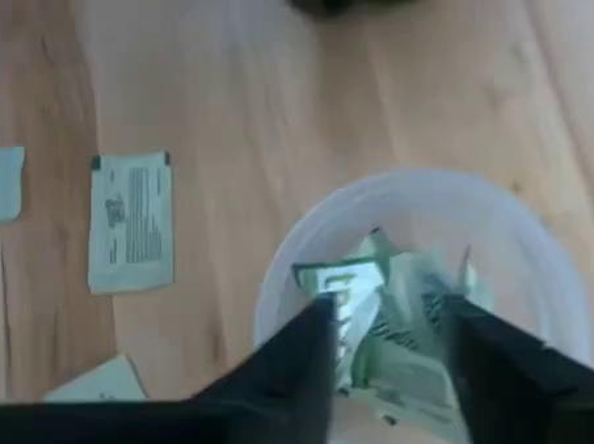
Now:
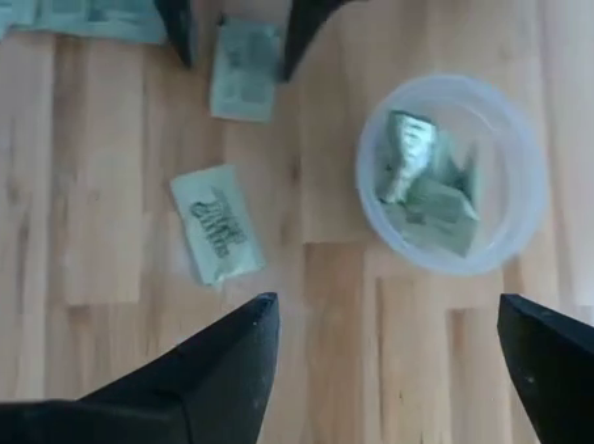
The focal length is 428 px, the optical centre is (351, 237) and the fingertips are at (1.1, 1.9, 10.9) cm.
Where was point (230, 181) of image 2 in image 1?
[126, 377]
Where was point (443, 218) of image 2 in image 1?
[430, 400]
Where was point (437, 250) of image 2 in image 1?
[432, 442]
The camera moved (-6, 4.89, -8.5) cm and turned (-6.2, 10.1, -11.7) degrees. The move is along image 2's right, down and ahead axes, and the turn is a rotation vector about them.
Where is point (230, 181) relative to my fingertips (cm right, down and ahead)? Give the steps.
In image 1: (126, 377)
Lens distortion: small
Without the rotation = (126, 377) rotated by (6.2, -10.1, 11.7) degrees = (4, 281)
Disparity in x = 4 - 230 = -226 px
Pixels from centre = 4 - 351 = -347 px
Depth = (focal length × move right - pixels from centre × move ahead) / disparity = (428 × (-6) - (-347) × (-8.5)) / (-226) = (-2568 - 2949.5) / (-226) = -5517.5 / (-226) = 24.4 cm
Right of the camera = (x - centre x) × depth / focal length = (230 - 351) × 24.4 / 428 = -6.9 cm
Down from the camera = (y - centre y) × depth / focal length = (181 - 237) × 24.4 / 428 = -3.2 cm
From the fingertips = (right, down, depth) - fingertips = (-6.9, -3.2, 24.4) - (1.1, 1.9, 10.9) = (-8.0, -5.1, 13.5) cm
Is that point where the fingertips would close? no
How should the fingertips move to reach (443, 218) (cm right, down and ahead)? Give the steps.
In image 1: (430, 400)
Lens distortion: small
Without the rotation = (430, 400) rotated by (6.2, -10.1, 11.7) degrees = (324, 352)
Disparity in y = 352 - 218 = 134 px
Pixels from centre = 352 - 237 = 115 px
Depth = (focal length × move down - pixels from centre × move ahead) / disparity = (428 × 4.89 - 115 × (-8.5)) / 134 = (2092.92 - (-977.5)) / 134 = 3070.42 / 134 = 22.9 cm
Right of the camera = (x - centre x) × depth / focal length = (443 - 351) × 22.9 / 428 = 4.9 cm
Down from the camera = (y - centre y) × depth / focal length = (218 - 237) × 22.9 / 428 = -1.0 cm
From the fingertips = (right, down, depth) - fingertips = (4.9, -1.0, 22.9) - (1.1, 1.9, 10.9) = (3.8, -2.9, 12.0) cm
Is that point where the fingertips would close? no
